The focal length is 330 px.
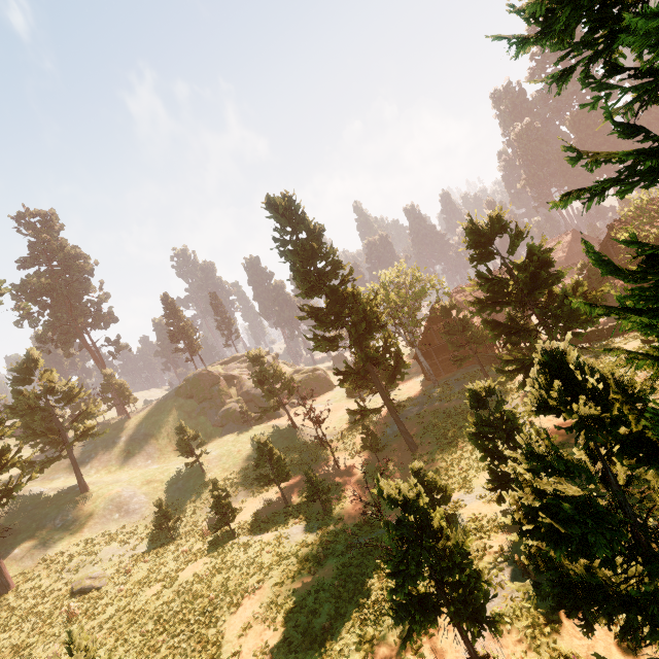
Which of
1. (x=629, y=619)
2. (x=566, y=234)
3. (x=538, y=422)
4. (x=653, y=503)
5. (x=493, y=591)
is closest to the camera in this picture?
(x=653, y=503)

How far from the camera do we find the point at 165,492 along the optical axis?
112 ft

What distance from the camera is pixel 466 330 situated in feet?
105

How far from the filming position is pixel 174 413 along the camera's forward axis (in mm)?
49688

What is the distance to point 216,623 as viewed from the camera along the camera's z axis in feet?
53.7

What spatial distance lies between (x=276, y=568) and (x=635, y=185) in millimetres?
22591

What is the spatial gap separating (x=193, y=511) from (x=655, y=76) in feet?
123

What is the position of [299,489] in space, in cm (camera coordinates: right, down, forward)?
(-273, 1441, 2966)

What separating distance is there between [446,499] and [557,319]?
444 inches

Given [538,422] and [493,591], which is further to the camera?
[538,422]

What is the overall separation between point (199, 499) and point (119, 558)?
7.59 meters

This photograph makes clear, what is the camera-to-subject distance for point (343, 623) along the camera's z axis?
13461 millimetres

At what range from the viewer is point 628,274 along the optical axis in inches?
138

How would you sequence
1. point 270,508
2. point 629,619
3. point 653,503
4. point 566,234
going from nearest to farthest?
point 653,503 < point 629,619 < point 270,508 < point 566,234

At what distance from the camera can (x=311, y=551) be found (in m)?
19.8

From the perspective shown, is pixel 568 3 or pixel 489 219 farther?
pixel 489 219

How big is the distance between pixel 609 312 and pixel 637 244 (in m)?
0.81

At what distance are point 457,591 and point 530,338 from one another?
15906 mm

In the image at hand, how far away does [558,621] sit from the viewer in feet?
32.2

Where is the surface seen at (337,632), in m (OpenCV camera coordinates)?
(0.31, 12.13, 13.18)

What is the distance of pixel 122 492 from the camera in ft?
111

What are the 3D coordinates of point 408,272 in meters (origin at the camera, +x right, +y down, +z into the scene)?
(14.16, -10.28, 59.25)

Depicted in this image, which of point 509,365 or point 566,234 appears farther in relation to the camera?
point 566,234
